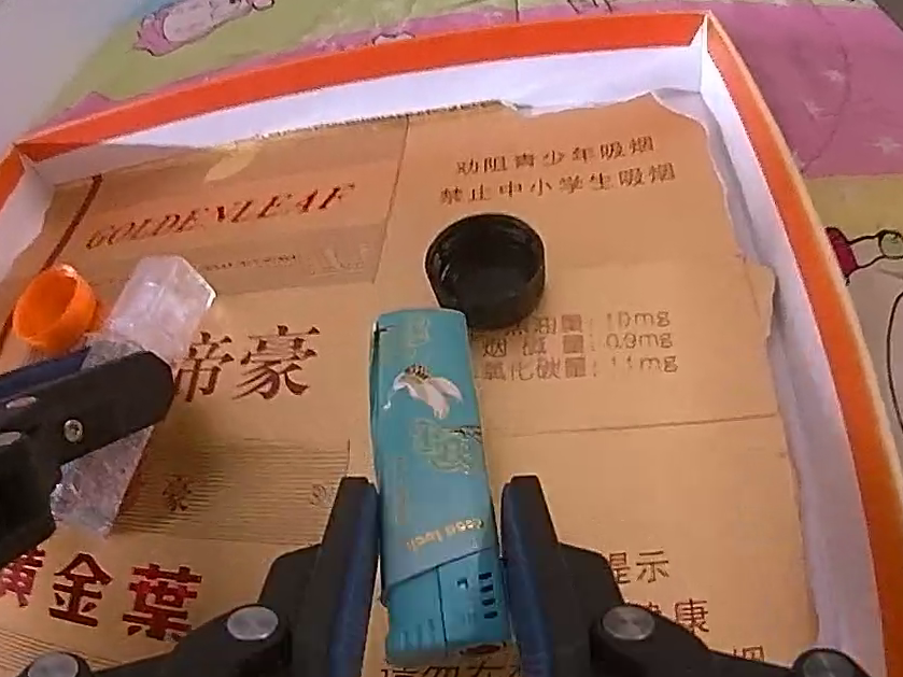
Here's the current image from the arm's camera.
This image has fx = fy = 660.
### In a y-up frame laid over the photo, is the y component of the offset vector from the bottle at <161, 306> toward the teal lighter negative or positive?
negative

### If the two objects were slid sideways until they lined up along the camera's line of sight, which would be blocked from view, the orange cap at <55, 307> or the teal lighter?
the orange cap

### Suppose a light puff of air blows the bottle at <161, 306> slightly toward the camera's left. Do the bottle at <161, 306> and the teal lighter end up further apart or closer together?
further apart

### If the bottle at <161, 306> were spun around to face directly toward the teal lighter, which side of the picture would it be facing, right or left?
right

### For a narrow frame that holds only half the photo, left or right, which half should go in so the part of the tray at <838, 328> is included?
right

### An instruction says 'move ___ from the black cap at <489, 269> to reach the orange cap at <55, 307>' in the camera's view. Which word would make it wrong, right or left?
right

